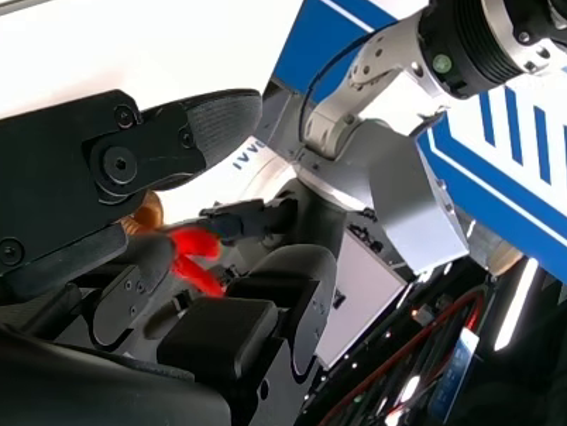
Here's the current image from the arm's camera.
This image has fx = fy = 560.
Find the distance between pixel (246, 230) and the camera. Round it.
0.4 metres
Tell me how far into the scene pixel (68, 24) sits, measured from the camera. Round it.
0.3 metres
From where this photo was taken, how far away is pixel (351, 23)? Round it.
1.2 metres
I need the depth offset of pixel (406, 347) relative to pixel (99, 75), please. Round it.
4.7 metres
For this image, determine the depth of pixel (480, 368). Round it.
4.8 metres
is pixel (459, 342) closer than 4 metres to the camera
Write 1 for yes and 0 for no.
0
